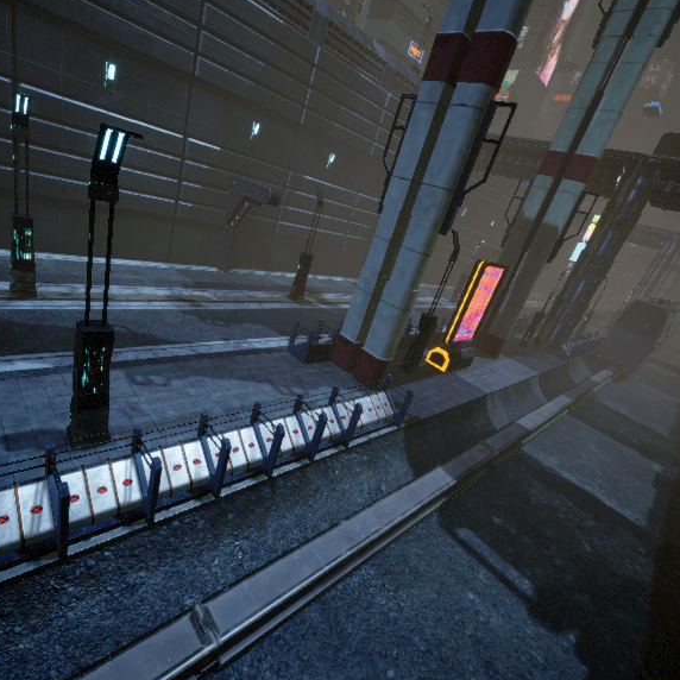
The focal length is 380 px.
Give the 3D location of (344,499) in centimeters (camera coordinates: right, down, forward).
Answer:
(8, 387, 912)

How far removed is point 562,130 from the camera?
59.2 feet

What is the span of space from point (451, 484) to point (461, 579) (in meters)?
2.31

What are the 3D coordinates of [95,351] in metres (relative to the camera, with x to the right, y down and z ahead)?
(-4.43, 0.21, 6.73)

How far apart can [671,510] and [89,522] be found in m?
18.1

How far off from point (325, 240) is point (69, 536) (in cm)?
2270

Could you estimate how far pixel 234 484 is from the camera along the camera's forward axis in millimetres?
7372

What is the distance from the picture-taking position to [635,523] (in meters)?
12.5

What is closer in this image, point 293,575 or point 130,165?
point 293,575

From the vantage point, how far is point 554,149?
721 inches

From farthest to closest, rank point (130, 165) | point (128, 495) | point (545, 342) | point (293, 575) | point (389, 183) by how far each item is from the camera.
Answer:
1. point (545, 342)
2. point (130, 165)
3. point (389, 183)
4. point (293, 575)
5. point (128, 495)

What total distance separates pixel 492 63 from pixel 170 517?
40.4 ft

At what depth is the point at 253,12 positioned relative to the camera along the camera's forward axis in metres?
16.8

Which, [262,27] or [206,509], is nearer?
[206,509]

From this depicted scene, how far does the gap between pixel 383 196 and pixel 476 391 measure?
863 centimetres

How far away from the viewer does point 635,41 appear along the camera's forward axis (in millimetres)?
16224

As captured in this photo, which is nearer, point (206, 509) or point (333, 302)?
point (206, 509)

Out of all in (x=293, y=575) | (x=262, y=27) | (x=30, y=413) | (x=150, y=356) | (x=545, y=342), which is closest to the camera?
(x=293, y=575)

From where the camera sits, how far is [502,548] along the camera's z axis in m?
9.62

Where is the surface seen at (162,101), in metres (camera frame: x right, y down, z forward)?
(-7.57, -10.10, 16.10)

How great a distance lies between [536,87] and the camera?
55.2m

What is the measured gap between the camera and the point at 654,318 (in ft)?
91.7

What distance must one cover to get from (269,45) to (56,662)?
2218 cm
